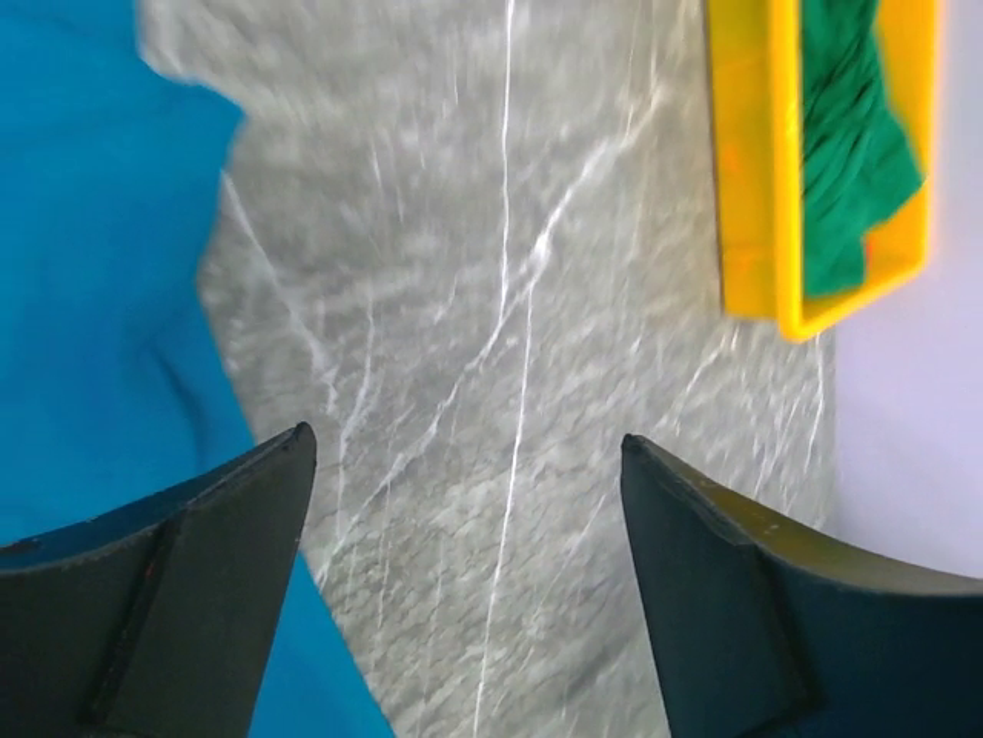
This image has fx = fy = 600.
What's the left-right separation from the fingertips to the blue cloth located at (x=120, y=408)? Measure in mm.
left by 128 millimeters
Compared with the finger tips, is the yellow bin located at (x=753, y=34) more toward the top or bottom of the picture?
top
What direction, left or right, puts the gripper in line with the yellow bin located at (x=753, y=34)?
right
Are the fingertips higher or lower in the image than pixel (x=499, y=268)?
lower
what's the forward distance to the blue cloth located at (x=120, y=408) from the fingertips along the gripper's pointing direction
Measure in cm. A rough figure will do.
approx. 4 centimeters
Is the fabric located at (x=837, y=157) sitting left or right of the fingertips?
right
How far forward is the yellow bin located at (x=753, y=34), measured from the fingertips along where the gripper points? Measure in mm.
approx. 318 millimeters
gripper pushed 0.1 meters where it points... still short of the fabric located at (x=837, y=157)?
yes
